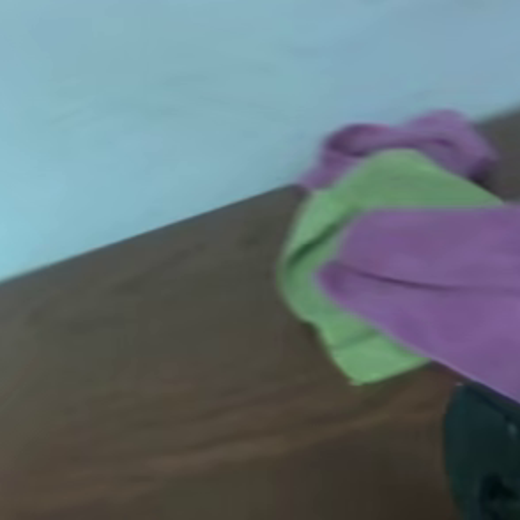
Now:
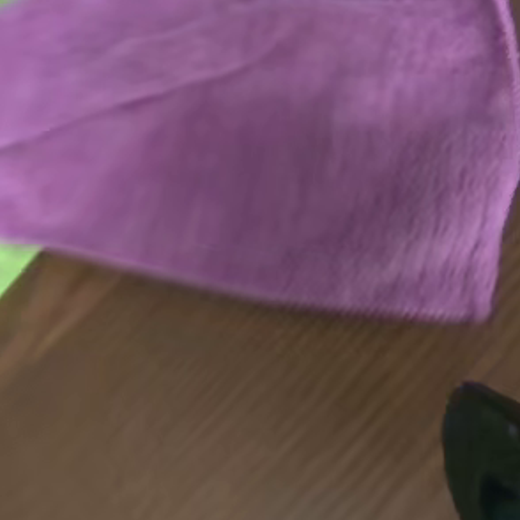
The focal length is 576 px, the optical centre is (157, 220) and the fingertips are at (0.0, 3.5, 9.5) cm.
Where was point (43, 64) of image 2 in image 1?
[482, 248]
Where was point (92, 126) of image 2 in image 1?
[501, 298]
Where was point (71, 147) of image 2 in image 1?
[476, 305]
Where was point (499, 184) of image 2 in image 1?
out of view
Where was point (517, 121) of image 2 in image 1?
out of view
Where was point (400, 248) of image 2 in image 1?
out of view
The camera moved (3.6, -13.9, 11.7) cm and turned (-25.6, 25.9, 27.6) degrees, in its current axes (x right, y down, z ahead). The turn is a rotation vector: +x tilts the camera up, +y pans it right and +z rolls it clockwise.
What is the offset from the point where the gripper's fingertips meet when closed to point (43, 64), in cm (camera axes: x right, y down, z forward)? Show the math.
In image 1: (482, 248)
Lens distortion: small
Corrected for the turn = (482, 248) rotated by (25.6, -25.9, -27.6) degrees = (132, -99)
Disparity in y = -99 − 64 = -163 px
Pixels from centre = -99 − 220 = -319 px
Depth = (focal length × move down − pixels from centre × move ahead) ÷ disparity = (576 × (-13.9) − (-319) × 11.7) ÷ (-163) = (-8006.4 − (-3732.3)) ÷ (-163) = -4274.1 ÷ (-163) = 26.2 cm
Right of the camera = (x − centre x) × depth ÷ focal length = (43 − 157) × 26.2 ÷ 576 = -5.2 cm
Down from the camera = (y − centre y) × depth ÷ focal length = (64 − 220) × 26.2 ÷ 576 = -7.1 cm
Offset = (right, down, depth) − fingertips = (-5.2, -7.1, 26.2) − (0.0, 3.5, 9.5) = (-5.2, -10.6, 16.7) cm
Between the fingers? no
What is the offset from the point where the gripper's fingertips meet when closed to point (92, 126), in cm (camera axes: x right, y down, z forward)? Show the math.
In image 1: (501, 298)
Lens distortion: small
Corrected for the turn = (501, 298) rotated by (25.6, -25.9, -27.6) degrees = (163, -55)
Disparity in y = -55 − 126 = -181 px
Pixels from centre = -55 − 220 = -275 px
Depth = (focal length × move down − pixels from centre × move ahead) ÷ disparity = (576 × (-13.9) − (-275) × 11.7) ÷ (-181) = (-8006.4 − (-3217.5)) ÷ (-181) = -4788.9 ÷ (-181) = 26.5 cm
Right of the camera = (x − centre x) × depth ÷ focal length = (92 − 157) × 26.5 ÷ 576 = -3.0 cm
Down from the camera = (y − centre y) × depth ÷ focal length = (126 − 220) × 26.5 ÷ 576 = -4.3 cm
Offset = (right, down, depth) − fingertips = (-3.0, -4.3, 26.5) − (0.0, 3.5, 9.5) = (-3.0, -7.8, 17.0) cm
Between the fingers? no
